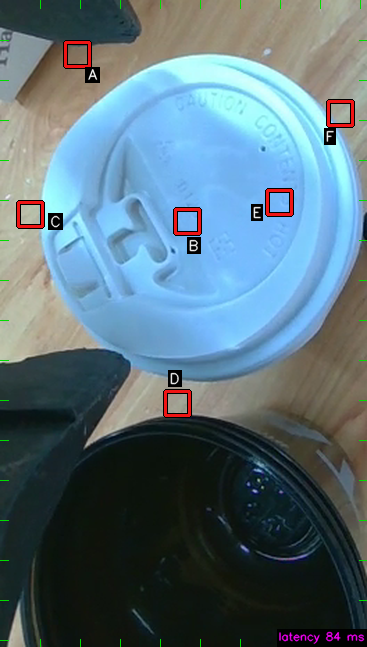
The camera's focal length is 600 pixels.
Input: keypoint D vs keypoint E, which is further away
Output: Keypoint D.
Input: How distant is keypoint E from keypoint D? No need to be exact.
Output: ~14 centimetres.
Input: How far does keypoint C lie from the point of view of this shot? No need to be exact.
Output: ~30 centimetres.
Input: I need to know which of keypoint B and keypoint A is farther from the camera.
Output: Keypoint A.
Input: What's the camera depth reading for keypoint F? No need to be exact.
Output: ~23 centimetres.
